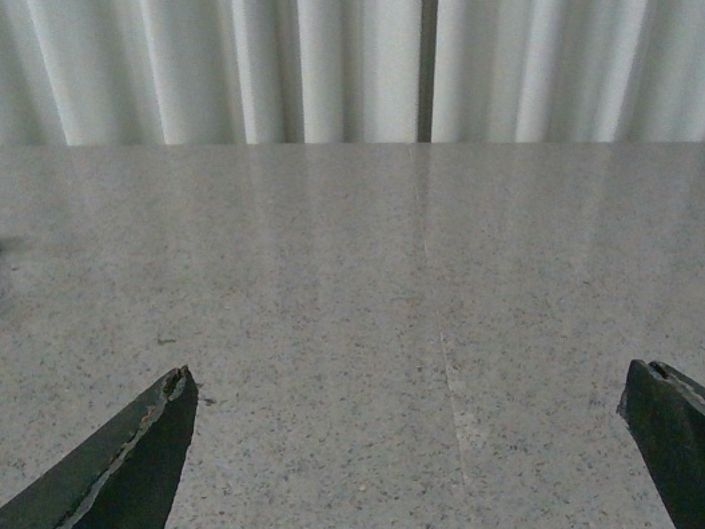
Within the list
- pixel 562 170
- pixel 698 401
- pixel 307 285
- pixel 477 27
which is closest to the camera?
pixel 698 401

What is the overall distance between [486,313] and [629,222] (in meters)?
0.225

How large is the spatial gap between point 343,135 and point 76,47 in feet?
1.214

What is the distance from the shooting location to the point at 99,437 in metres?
0.077

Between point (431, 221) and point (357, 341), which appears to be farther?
point (431, 221)

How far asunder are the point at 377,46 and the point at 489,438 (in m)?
0.560

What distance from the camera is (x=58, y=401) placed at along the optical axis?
31.3 centimetres

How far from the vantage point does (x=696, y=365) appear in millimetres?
335

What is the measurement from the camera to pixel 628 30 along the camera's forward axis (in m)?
0.668

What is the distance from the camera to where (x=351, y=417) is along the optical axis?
11.83 inches

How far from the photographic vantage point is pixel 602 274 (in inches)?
16.92

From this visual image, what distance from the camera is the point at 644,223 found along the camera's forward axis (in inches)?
20.00

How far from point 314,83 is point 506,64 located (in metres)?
0.258

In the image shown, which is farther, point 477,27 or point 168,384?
point 477,27

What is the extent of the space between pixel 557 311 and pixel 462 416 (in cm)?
13.3

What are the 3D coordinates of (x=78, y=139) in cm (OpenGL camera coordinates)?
(-38.7, 17.6, -74.3)

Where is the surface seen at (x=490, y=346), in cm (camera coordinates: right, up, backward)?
(9.2, -5.5, -35.3)

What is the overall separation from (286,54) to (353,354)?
505 millimetres

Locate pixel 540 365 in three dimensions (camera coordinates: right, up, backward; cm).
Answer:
(11.9, -6.4, -33.7)

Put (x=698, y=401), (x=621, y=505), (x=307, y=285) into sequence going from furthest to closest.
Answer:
(x=307, y=285)
(x=621, y=505)
(x=698, y=401)

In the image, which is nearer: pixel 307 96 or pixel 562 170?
pixel 562 170

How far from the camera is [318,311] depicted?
0.389m

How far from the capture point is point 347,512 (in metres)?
0.249
